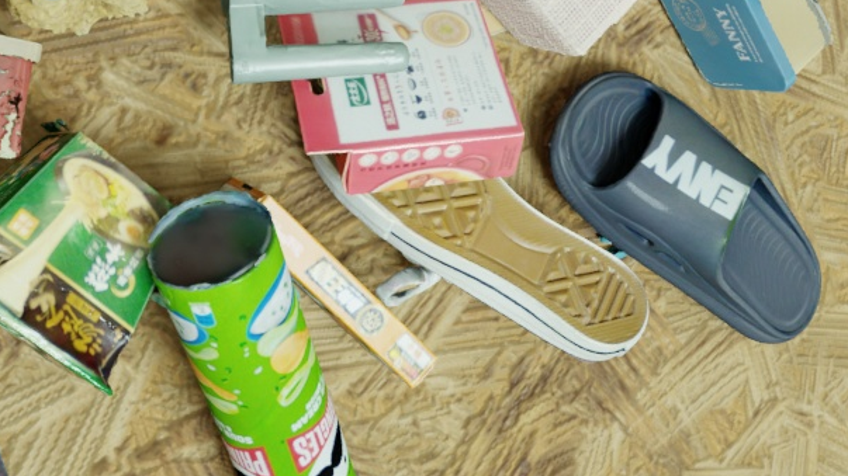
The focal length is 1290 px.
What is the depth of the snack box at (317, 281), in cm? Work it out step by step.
Edges: (226, 183), (426, 376)
Real span across the view: about 16.8 cm
Span in the image = sqrt((426 - 226)^2 + (376 - 183)^2) = 278 px
Depth = focal length * real span / span in the image = 1290 * 16.8 / 278 = 78.0 cm
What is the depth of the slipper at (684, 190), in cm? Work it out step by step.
Edges: (562, 109), (817, 307)
Real span across the view: about 21.7 cm
Span in the image = sqrt((817 - 562)^2 + (307 - 109)^2) = 323 px
Depth = focal length * real span / span in the image = 1290 * 21.7 / 323 = 86.7 cm
